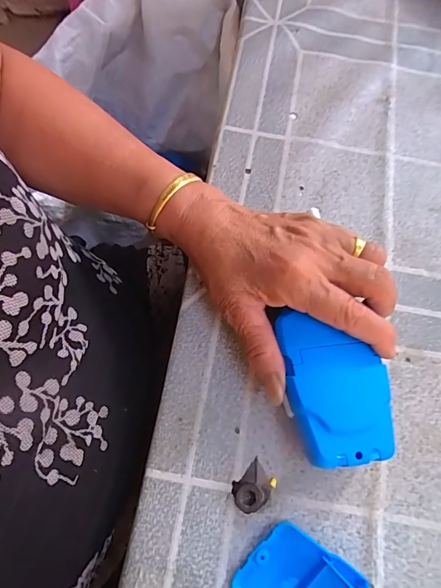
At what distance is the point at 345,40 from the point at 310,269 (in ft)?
0.846

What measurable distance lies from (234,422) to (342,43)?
338mm

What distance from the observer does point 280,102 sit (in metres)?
0.332

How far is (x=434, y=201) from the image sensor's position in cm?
29.6

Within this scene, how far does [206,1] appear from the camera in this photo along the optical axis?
415 mm

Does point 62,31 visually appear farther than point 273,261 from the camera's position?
Yes

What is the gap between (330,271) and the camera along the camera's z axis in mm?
222

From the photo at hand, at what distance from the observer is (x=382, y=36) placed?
347 mm

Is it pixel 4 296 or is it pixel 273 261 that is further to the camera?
pixel 273 261

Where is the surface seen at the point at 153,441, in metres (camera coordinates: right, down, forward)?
(-0.041, 0.092, 0.243)

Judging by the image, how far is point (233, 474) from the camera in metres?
0.233

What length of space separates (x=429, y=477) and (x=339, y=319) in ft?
0.383

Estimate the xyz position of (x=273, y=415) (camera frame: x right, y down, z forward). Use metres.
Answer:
(0.034, 0.077, 0.247)

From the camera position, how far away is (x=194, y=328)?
267 millimetres

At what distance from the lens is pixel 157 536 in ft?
0.735

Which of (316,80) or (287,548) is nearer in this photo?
(287,548)

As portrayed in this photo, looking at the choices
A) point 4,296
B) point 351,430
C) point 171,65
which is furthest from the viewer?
point 171,65

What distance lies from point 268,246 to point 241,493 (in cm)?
14.5

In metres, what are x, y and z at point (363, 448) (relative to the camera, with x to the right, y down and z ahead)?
(0.078, 0.084, 0.210)

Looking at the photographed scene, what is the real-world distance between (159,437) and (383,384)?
0.139 meters

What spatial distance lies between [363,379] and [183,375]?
0.367ft

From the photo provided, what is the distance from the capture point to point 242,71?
347 millimetres

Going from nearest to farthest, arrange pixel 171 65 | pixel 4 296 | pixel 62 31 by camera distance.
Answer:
pixel 4 296 → pixel 62 31 → pixel 171 65
